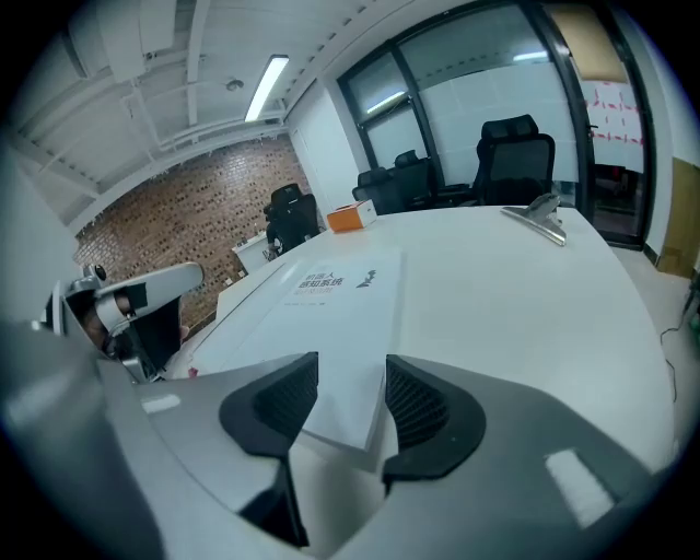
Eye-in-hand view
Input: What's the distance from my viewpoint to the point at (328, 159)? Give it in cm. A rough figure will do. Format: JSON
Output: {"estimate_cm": 226}
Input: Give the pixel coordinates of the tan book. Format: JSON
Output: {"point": null}
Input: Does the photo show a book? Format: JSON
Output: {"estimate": true}
